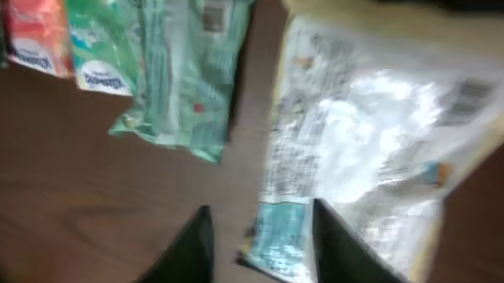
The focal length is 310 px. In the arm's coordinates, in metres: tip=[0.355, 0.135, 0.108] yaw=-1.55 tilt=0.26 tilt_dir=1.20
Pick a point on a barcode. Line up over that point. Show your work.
Barcode: at (469, 94)
Where the gripper would land: (292, 128)
Offset right in the image ≈ 0.084 m
Offset up in the image ≈ 0.027 m
Image right, in the arm's axes = (cos(yaw), sin(yaw)) = (cos(-1.55), sin(-1.55)) = (0.021, -1.000)
Image up, in the arm's axes = (-sin(yaw), cos(yaw)) = (1.000, 0.021)
Move = offset right × image right + offset up × image up = 0.084 × (0.021, -1.000) + 0.027 × (1.000, 0.021) = (0.029, -0.083) m
Target = tip + move = (0.355, 0.135) + (0.029, -0.083) = (0.384, 0.052) m
Length of the move = √(0.029² + (-0.083)²) = 0.088 m
Lined up to begin with (within 0.02 m)? 0.088 ≥ 0.02, so no
